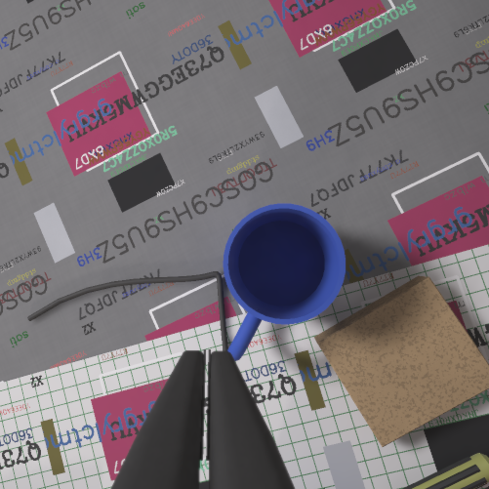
How much higher or lower than the tool line is the box near (406, 359), as seen by the wrist camera? Reply in plain English.
=> A correction of 4.4 inches down.
Measure how far the screwdriver is from the gripper's fingertips. Reply in plain English.
=> My estimate: 10.0 inches.
how do i move the hand so it points straight at the spot at pixel (31, 41), left/right and up/down
Reply in plain English.
=> Move 6.2 inches to the left and 2.8 inches up to align with the spot at pixel (31, 41).
What distance is the mug near (281, 267) from the robot's fingertips? Reply in plain English.
=> It's 7.6 inches.
pointing line of jaws within 1.2 inches of the spot at pixel (275, 65)
=> No
how far left-right is the box near (406, 359) relative to the hand
Reply in plain English.
=> 5.2 inches to the right, approximately.
How far from the camera would you say the spot at pixel (31, 41) is? Reply in plain English.
=> The depth is 14.5 inches.
